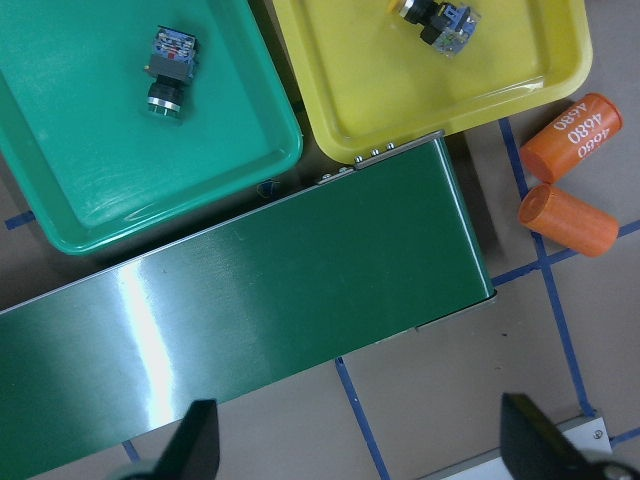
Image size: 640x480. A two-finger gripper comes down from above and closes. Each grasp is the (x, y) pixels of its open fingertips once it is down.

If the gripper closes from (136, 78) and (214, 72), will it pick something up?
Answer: Yes

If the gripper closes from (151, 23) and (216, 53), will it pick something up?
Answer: Yes

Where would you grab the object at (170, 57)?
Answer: [[141, 63], [203, 89]]

